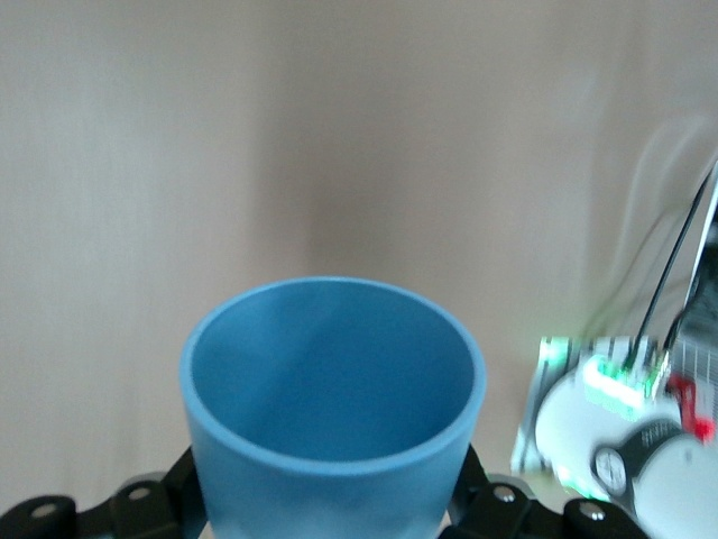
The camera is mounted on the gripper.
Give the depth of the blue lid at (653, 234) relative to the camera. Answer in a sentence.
I can't see the blue lid here.
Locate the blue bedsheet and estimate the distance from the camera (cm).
I can't answer that: there isn't a blue bedsheet in the photo.
depth from camera for the spot at (389, 356)
Tell me briefly.
Roughly 19.9cm from the viewpoint.
Which is nearer in depth, the spot at (97, 458) or the spot at (535, 137)? Answer in a sentence.
That's the spot at (97, 458).
